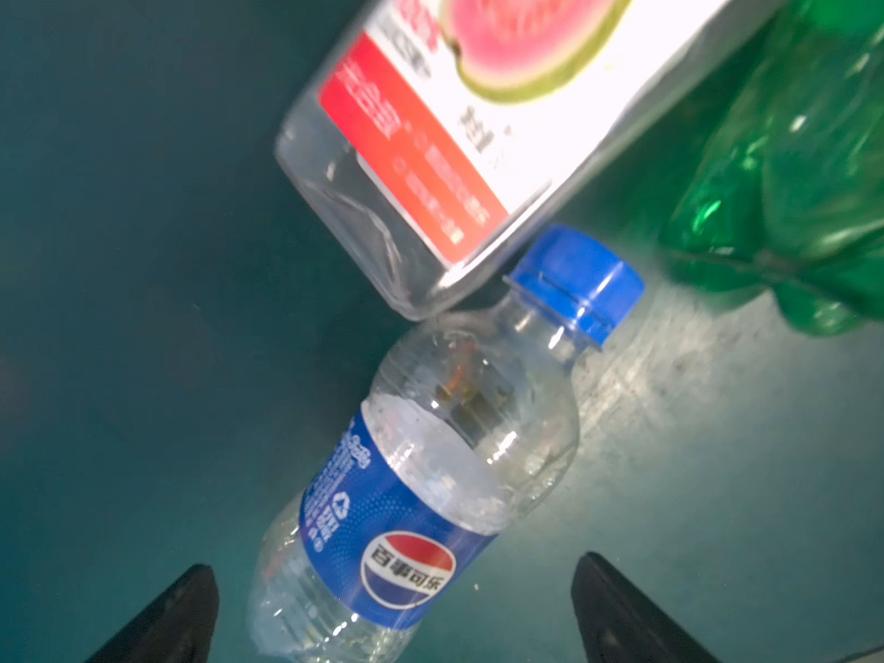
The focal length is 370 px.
(1) Once the picture is given a quarter turn to the left, is the green bottle located at (798, 217) positioned higher or lower than the blue-labelled bottle located at (455, 452)?
Solution: Higher.
(2) Suppose a robot labels objects in order along a horizontal pass, and the green bottle located at (798, 217) gets an earlier label than the blue-labelled bottle located at (455, 452). Did it start at the right or left?
Solution: Right.
(3) If the robot collected items in top-down order as shown in the photo, which of the green bottle located at (798, 217) or the blue-labelled bottle located at (455, 452) would be collected later?
Solution: The blue-labelled bottle.
